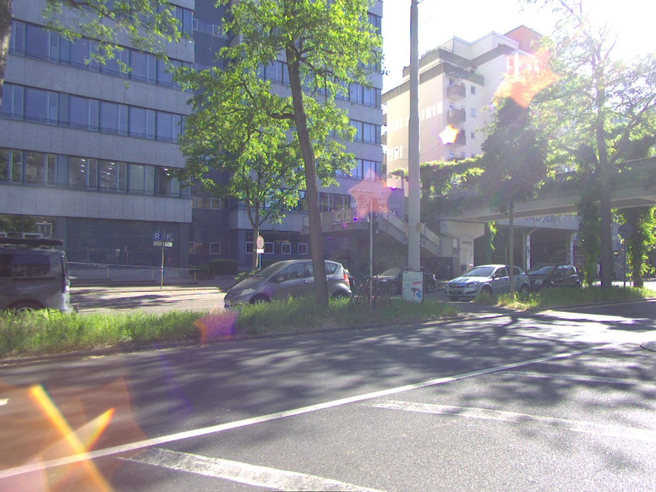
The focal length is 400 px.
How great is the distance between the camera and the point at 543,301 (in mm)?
14161

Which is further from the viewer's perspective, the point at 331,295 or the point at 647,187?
the point at 647,187

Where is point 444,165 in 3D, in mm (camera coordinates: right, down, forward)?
(8418, -5579, 29593)

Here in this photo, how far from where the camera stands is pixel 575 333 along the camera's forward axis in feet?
27.0

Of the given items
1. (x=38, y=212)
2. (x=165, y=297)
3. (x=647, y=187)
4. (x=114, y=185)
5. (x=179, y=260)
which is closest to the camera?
(x=165, y=297)

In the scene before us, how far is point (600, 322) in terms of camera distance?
32.9 feet

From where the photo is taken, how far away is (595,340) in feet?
24.6

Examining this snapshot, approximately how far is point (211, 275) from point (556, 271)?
21821mm

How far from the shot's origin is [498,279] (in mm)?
16853

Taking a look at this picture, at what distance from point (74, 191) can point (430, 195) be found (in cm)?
2432

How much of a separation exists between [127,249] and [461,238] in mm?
24197

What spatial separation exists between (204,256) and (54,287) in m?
27.2

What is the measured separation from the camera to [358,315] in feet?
31.0

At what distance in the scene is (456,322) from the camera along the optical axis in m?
10.1

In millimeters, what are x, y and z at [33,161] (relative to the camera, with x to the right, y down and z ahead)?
(-20446, -5619, 27390)

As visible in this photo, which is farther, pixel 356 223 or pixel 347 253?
pixel 347 253

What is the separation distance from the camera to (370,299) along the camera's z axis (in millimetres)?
10318

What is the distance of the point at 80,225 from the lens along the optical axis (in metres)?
25.4

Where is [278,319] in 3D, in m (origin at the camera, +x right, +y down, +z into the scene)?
(-1.08, 1.54, 8.74)

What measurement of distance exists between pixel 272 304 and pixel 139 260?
806 inches

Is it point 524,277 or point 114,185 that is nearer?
point 524,277

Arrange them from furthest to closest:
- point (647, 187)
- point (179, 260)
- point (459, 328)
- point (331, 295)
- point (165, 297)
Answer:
point (179, 260)
point (647, 187)
point (165, 297)
point (331, 295)
point (459, 328)

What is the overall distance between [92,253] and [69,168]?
538 centimetres
